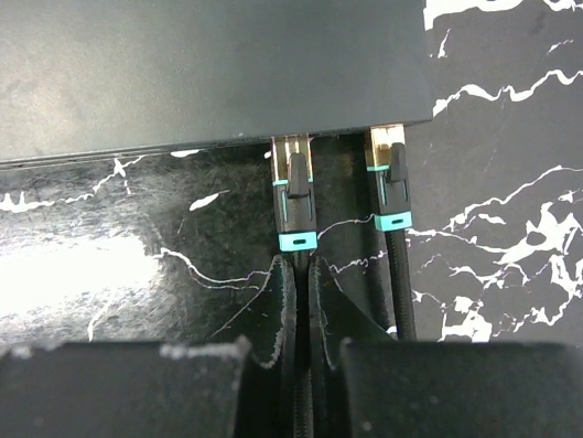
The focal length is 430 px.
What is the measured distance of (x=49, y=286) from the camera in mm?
140

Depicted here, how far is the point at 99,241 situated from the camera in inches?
5.59

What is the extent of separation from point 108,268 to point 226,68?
7.5 centimetres

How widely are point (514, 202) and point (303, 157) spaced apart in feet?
0.31

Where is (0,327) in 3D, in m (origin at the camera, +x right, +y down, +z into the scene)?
(-0.091, 0.034, 0.139)

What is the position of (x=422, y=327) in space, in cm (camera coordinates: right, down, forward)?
(5.1, 4.2, 16.7)

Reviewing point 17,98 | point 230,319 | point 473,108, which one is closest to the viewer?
point 230,319

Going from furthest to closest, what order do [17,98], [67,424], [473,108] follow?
[473,108]
[17,98]
[67,424]

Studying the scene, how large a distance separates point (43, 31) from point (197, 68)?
0.04m

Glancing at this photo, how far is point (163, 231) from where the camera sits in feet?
0.48

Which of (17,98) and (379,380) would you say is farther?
(17,98)

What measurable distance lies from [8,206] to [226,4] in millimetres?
91

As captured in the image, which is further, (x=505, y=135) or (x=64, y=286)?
(x=505, y=135)

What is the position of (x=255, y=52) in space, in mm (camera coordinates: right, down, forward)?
(-10, -47, 122)

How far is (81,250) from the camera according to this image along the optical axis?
141mm

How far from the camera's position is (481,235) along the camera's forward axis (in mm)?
168

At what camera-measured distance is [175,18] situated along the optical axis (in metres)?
0.12

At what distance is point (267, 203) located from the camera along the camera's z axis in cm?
15.1

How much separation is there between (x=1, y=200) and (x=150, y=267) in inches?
1.93

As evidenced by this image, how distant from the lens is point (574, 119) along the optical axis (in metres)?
0.17

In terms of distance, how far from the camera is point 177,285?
0.15 metres

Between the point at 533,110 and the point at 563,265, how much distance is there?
0.217 feet

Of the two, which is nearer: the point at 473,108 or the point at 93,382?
the point at 93,382
